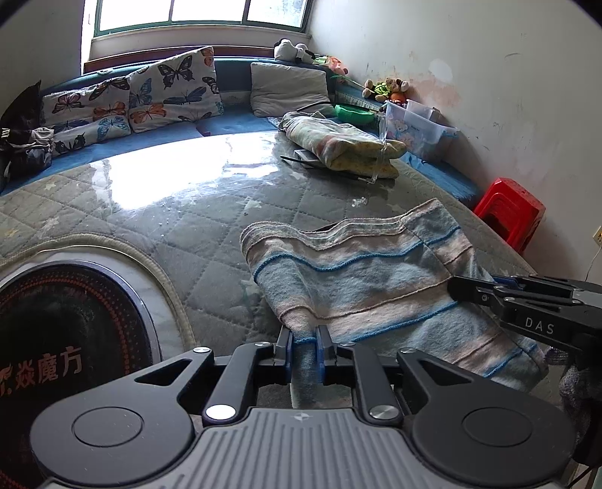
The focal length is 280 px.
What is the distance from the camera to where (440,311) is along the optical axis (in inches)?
7.83

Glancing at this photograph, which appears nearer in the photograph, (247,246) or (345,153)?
(247,246)

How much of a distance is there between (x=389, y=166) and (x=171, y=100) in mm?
1526

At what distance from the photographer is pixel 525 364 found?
165mm

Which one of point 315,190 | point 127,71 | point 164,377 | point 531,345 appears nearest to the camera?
point 164,377

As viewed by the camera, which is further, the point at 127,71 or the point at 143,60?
the point at 143,60

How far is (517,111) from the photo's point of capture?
1055 mm

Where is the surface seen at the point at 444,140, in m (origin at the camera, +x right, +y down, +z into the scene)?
(0.834, -0.728, 1.390)

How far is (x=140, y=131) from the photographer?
1226 millimetres

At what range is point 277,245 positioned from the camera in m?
0.193

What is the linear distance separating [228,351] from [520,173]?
1.735 meters

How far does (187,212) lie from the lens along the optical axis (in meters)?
0.278

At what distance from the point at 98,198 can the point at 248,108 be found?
171.7 cm

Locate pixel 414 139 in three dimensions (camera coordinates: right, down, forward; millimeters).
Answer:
(661, -738, 1460)

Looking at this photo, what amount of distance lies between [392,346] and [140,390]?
0.496ft

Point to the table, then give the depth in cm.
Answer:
(158, 211), 27.3 cm

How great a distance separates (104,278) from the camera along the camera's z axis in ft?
0.657

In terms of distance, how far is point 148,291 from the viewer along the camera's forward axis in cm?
20.1
